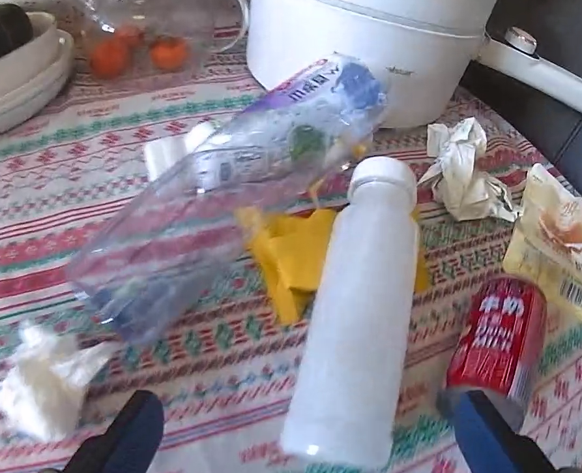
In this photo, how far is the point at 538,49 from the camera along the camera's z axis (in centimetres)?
45.1

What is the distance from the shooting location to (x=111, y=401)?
178 millimetres

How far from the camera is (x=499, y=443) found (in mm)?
75

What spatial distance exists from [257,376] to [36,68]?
12.59 inches

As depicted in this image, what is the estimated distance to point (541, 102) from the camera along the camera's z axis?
18.49 inches

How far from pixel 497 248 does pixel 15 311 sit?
34.5 centimetres

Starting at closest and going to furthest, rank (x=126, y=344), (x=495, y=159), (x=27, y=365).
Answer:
1. (x=27, y=365)
2. (x=126, y=344)
3. (x=495, y=159)

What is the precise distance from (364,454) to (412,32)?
27.8cm

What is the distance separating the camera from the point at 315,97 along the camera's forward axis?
0.212 m

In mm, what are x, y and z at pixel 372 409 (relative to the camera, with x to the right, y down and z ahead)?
(34, 72, 154)

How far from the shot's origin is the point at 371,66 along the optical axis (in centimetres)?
29.0

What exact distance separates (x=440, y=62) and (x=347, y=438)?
0.289 metres

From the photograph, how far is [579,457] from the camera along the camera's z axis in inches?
7.11

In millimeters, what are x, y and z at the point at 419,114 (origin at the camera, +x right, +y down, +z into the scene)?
(114, -113, 339)

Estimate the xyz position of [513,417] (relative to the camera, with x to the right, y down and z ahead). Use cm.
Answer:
(11.2, 8.8, 16.3)

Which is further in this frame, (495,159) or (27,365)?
(495,159)

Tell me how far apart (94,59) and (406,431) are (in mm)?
415

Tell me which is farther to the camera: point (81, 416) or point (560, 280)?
point (560, 280)

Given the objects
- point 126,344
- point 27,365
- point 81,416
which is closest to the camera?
point 27,365

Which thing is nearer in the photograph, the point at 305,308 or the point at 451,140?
the point at 305,308

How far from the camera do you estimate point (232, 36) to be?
396mm

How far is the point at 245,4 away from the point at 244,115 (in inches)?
7.36

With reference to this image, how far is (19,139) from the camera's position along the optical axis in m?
0.294
